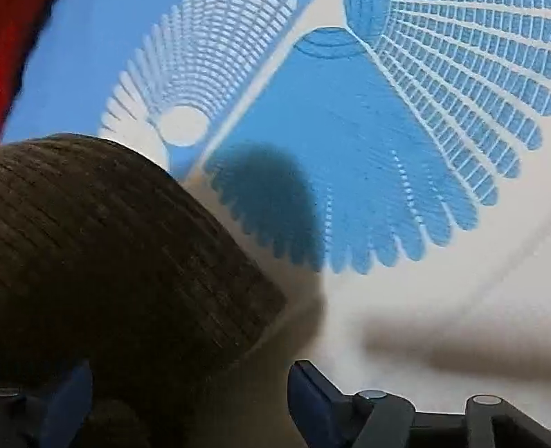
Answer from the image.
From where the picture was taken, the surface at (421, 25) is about 8.8 in away.
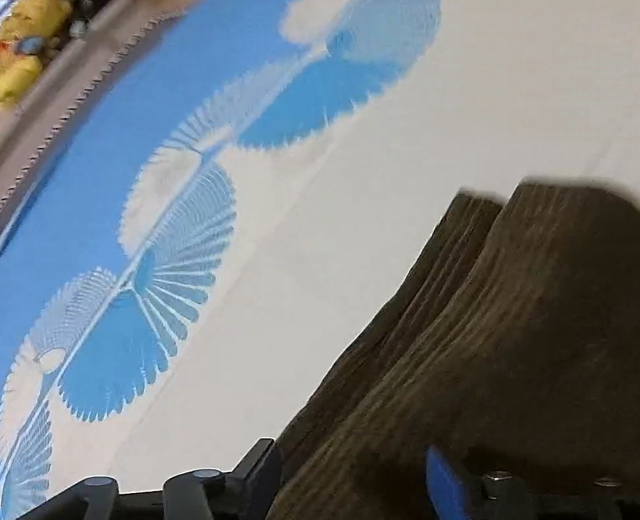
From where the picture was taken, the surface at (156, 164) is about 22.2 in away.
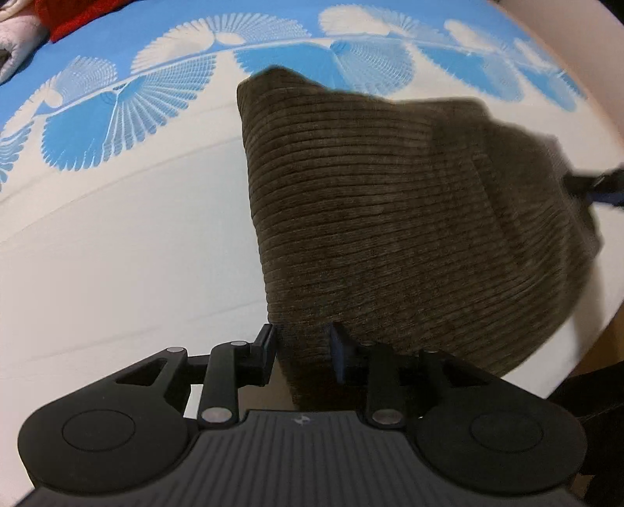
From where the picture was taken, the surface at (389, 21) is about 15.2 in away.
